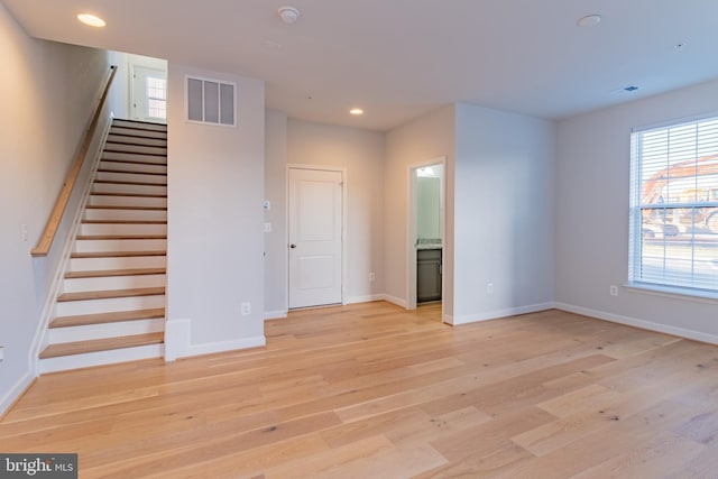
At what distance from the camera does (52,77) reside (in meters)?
3.15

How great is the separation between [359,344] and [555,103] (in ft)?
12.2

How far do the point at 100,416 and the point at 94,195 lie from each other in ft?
9.87

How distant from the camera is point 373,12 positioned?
235 cm

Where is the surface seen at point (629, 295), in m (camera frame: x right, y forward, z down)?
(3.30, 4.24, 0.68)

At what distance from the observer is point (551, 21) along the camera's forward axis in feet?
8.11

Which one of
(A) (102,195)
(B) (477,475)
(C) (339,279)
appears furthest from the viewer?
(C) (339,279)

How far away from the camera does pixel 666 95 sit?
387cm

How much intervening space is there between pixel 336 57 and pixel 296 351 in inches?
107

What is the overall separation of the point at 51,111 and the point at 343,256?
3.59 metres

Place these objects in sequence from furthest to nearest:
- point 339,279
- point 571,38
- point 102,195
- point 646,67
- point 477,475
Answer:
point 339,279
point 102,195
point 646,67
point 571,38
point 477,475

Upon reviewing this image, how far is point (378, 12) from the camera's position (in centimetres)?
235

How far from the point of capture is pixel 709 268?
3611 millimetres

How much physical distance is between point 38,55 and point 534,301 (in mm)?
6004

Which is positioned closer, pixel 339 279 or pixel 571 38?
pixel 571 38

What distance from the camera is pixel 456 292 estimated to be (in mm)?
4262

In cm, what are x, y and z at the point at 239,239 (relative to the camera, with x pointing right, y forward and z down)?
(-117, 341, 0)

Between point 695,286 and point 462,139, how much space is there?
9.68 feet

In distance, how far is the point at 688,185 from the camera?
12.3ft

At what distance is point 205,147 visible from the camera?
326 centimetres

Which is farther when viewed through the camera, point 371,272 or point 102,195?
point 371,272

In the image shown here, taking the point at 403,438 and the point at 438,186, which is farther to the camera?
the point at 438,186

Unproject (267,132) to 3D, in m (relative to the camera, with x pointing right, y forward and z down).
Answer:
(-1.18, 4.48, -1.37)
